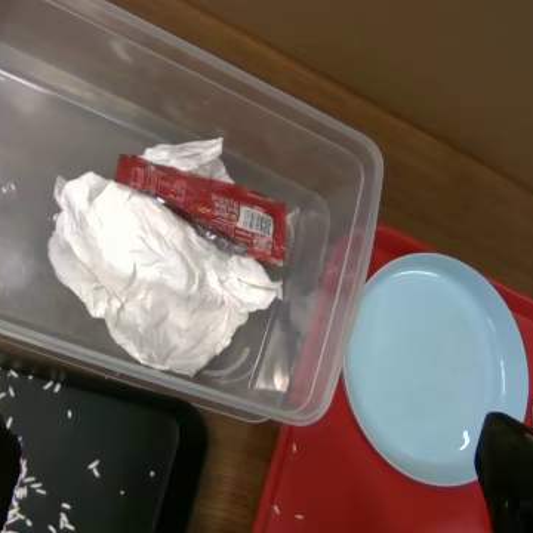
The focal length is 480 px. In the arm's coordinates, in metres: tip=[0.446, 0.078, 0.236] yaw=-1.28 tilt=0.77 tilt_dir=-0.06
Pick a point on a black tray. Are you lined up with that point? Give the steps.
Black tray: at (133, 428)
Spot straight below the gripper: (127, 406)
Gap right in the image: about 0.005 m
Gap up in the image: about -0.014 m
Image right, in the arm's axes = (cos(yaw), sin(yaw)) = (cos(-1.28), sin(-1.28)) = (0.287, -0.958)
Image up, in the arm's axes = (-sin(yaw), cos(yaw)) = (0.958, 0.287)
Move = gap right * image right + gap up * image up = 0.005 * (0.287, -0.958) + (-0.014) * (0.958, 0.287) = (-0.012, -0.009) m
Goal = tip + move = (0.446, 0.078) + (-0.012, -0.009) = (0.434, 0.069) m
Distance to move = sqrt((-0.012)^2 + (-0.009)^2) = 0.015 m
Lined up (within 0.02 m)? 0.015 < 0.02, so yes
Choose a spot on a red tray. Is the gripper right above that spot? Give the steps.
Red tray: at (338, 490)
Spot straight below the gripper: (127, 406)
Gap right in the image: about 0.157 m
Gap up in the image: about -0.059 m
Image right, in the arm's axes = (cos(yaw), sin(yaw)) = (cos(-1.28), sin(-1.28)) = (0.287, -0.958)
Image up, in the arm's axes = (-sin(yaw), cos(yaw)) = (0.958, 0.287)
Move = gap right * image right + gap up * image up = 0.157 * (0.287, -0.958) + (-0.059) * (0.958, 0.287) = (-0.011, -0.167) m
Goal = tip + move = (0.446, 0.078) + (-0.011, -0.167) = (0.435, -0.089) m
Distance to move = sqrt((-0.011)^2 + (-0.167)^2) = 0.167 m
Lined up (within 0.02 m)? 0.167 >= 0.02, so no
